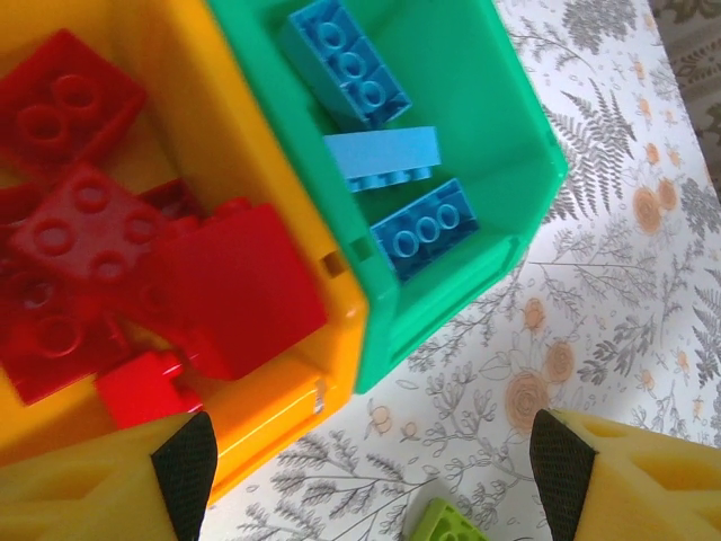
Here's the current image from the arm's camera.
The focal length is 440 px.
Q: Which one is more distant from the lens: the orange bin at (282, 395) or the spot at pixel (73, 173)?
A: the orange bin at (282, 395)
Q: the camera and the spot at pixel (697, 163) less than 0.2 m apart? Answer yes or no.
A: no
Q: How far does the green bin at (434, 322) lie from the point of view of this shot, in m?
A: 0.203 m
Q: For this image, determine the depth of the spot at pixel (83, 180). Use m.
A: 0.127 m
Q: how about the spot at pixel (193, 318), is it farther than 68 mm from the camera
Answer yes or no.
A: yes
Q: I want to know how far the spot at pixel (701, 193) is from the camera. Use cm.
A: 42.4 cm
